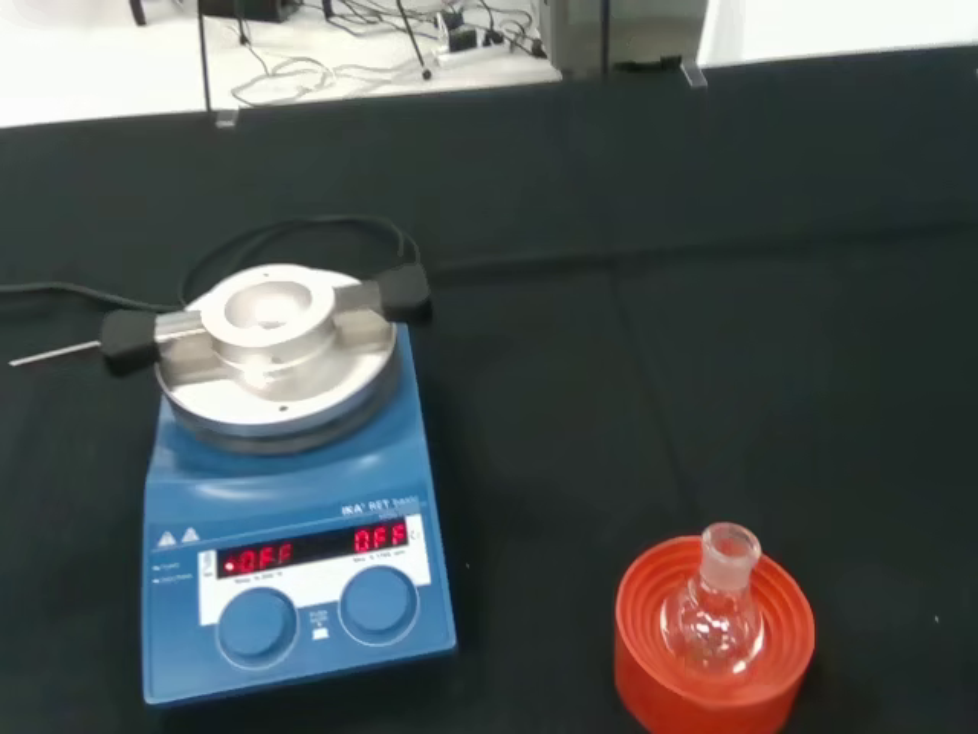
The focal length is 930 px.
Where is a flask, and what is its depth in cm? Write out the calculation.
Location: (714, 612)
Edges: (665, 602), (760, 602)
Span in pixels = 760 - 665 = 95 px
Real span: about 4.5 cm
Depth = focal length * real span / span in pixels = 930 * 4.5 / 95 = 44.1 cm
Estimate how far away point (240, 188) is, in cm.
87.4
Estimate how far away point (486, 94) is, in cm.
100.2
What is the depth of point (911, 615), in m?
0.511
